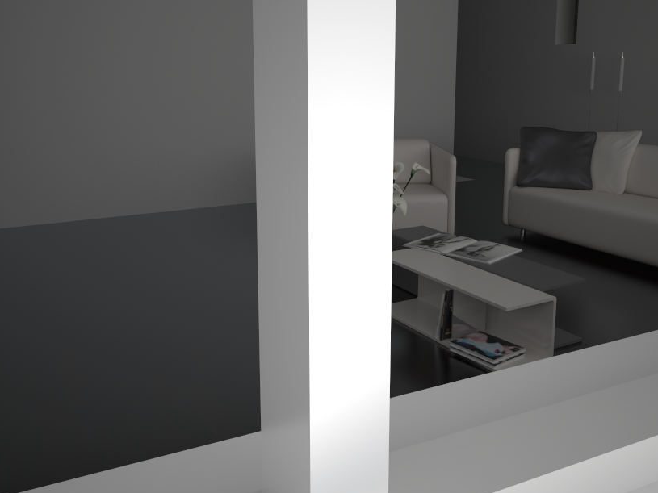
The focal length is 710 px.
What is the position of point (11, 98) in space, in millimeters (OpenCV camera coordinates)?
(-2540, -1179, 5539)

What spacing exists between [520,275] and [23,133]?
416 centimetres

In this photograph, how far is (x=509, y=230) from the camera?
18.7 feet

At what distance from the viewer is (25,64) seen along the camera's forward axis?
5.52 m

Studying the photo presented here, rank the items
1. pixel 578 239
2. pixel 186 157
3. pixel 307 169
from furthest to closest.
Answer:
pixel 186 157, pixel 578 239, pixel 307 169

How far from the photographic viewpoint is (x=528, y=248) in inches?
203

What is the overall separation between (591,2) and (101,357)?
21.4ft

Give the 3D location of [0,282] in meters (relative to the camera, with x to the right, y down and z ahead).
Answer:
(-2.03, 0.22, 4.37)

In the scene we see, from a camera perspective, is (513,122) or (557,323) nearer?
(557,323)

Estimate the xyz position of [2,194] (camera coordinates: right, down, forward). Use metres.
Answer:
(-2.65, -0.42, 5.68)

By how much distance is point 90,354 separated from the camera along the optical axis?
132 inches

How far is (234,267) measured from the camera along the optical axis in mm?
4699

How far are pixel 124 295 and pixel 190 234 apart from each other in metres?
1.46

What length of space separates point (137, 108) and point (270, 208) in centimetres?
574

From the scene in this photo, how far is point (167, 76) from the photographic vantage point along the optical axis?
608 centimetres

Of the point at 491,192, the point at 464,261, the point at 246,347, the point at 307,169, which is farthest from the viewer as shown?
the point at 491,192

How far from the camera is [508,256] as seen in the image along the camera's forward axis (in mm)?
3806

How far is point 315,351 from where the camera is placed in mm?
604

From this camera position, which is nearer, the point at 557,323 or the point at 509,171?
the point at 557,323

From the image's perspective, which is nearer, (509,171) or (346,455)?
(346,455)

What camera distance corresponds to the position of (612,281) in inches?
175

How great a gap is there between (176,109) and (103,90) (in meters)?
0.65

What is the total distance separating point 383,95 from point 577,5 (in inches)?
331
